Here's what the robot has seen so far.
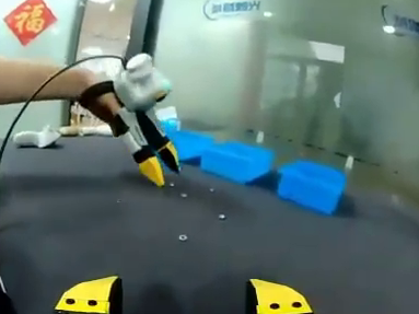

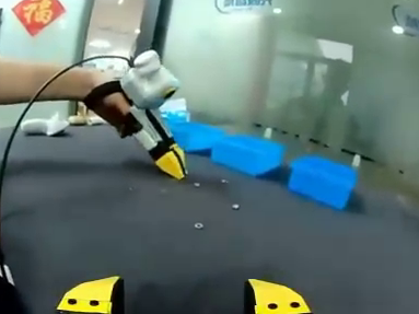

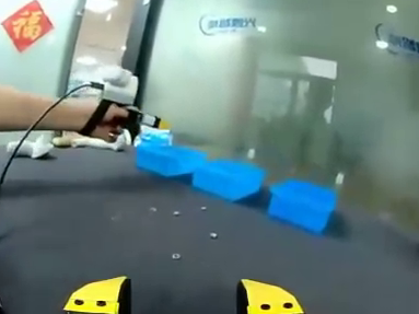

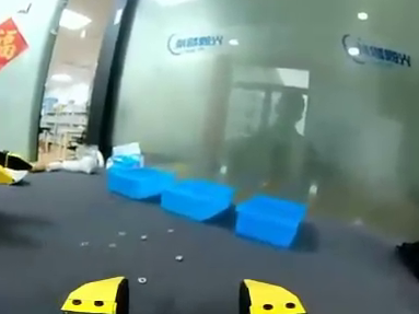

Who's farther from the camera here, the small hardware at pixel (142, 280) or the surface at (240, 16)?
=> the surface at (240, 16)
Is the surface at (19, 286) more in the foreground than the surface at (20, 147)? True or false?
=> true
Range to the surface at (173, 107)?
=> 85.6 centimetres
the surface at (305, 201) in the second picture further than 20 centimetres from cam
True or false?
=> true
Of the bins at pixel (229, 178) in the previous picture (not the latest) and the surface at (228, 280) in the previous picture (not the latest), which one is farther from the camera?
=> the bins at pixel (229, 178) in the previous picture (not the latest)
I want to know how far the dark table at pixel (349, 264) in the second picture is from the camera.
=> 19.4 centimetres
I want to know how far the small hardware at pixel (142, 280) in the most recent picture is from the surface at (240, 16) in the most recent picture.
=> 83.7 centimetres
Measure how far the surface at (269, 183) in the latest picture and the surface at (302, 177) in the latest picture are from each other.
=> 10.5 centimetres
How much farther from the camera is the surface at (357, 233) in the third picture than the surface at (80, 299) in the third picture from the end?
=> 30.9 centimetres
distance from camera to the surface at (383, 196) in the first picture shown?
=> 52.5 centimetres
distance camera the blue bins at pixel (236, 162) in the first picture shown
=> 44.9 centimetres
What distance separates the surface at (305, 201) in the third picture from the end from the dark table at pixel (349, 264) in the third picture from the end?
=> 16.8 centimetres
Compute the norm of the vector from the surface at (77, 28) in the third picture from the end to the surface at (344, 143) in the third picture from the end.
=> 189.3 centimetres
